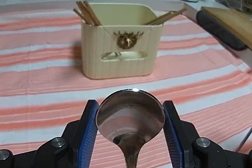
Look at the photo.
As for the steel spoon at 130,115 and the cream holder at 121,50, the farther away is the cream holder.
In reality, the cream holder at 121,50 is 6.2 in wide.
